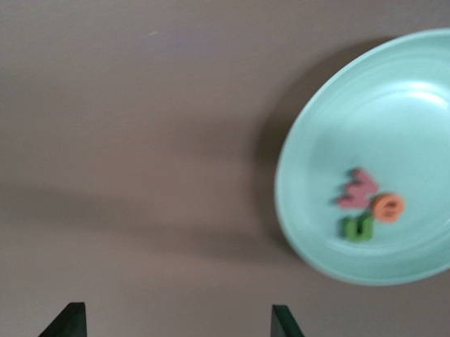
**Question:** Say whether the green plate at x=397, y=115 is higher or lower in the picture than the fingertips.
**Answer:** higher

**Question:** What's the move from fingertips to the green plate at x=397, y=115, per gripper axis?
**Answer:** 16.1 cm right, 11.3 cm up, 8.8 cm forward

